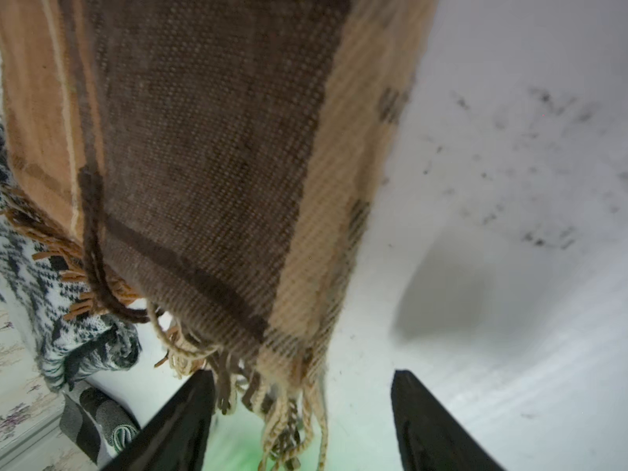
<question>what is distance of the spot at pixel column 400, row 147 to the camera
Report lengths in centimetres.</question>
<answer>About 8.5 cm</answer>
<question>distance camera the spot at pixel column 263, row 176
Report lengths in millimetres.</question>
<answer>About 83 mm</answer>
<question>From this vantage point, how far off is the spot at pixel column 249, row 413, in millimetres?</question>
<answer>About 181 mm</answer>
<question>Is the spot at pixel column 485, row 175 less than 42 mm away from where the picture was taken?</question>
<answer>No</answer>
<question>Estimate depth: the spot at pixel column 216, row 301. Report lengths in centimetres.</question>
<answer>About 9.9 cm</answer>
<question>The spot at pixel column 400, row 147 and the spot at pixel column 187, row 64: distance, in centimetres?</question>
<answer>About 7.3 cm</answer>
